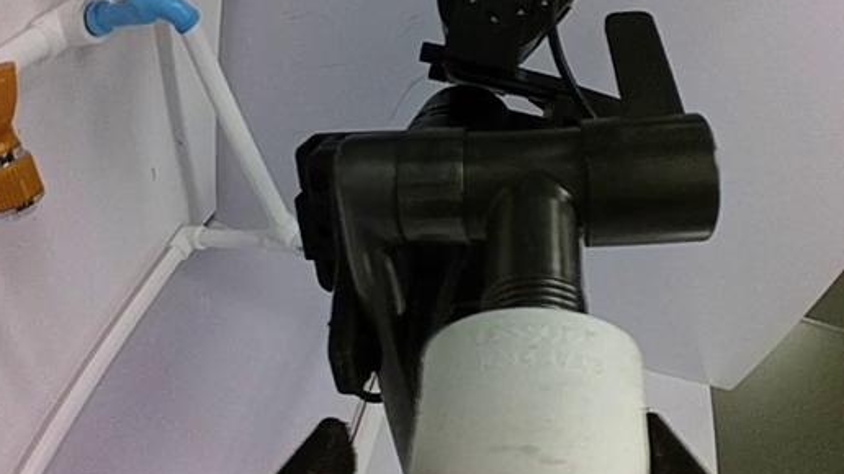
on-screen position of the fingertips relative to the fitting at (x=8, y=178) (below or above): below
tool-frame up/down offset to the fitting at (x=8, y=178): 20 mm down
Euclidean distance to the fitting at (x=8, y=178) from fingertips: 285 mm
